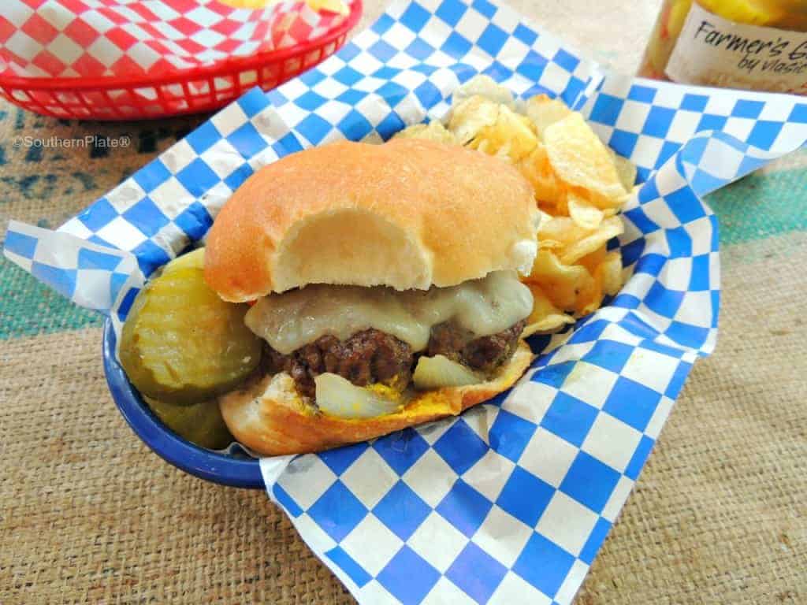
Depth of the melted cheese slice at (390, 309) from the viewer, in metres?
0.242 metres

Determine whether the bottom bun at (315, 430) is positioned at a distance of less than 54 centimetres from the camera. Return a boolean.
true

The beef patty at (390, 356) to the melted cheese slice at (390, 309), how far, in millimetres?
15 millimetres

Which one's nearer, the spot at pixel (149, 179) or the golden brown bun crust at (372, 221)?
the golden brown bun crust at (372, 221)

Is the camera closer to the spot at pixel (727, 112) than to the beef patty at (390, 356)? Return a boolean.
false

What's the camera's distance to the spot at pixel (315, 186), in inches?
8.9 inches

